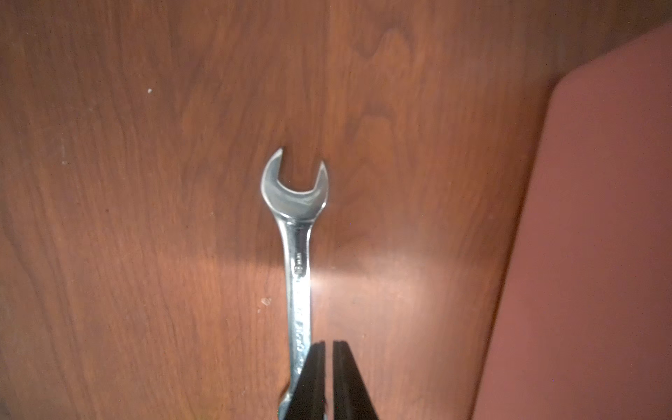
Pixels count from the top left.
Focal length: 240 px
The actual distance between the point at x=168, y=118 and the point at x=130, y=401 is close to 7.4 inches.
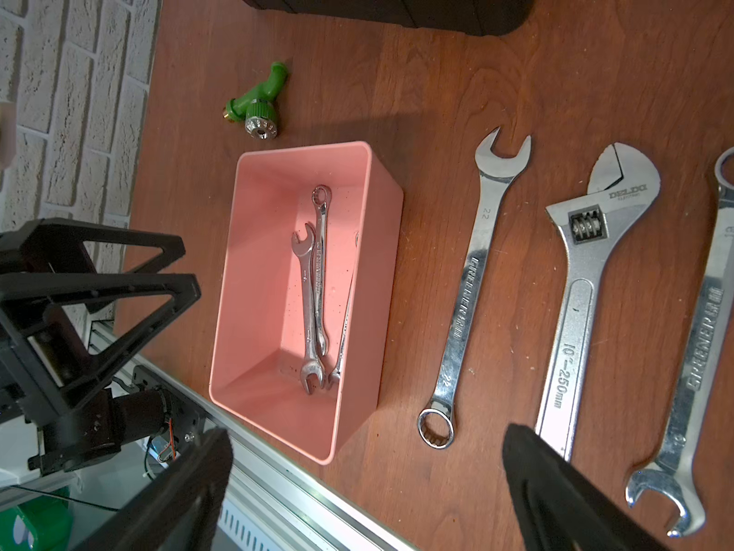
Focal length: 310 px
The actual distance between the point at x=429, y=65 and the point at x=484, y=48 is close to 2.0 inches.
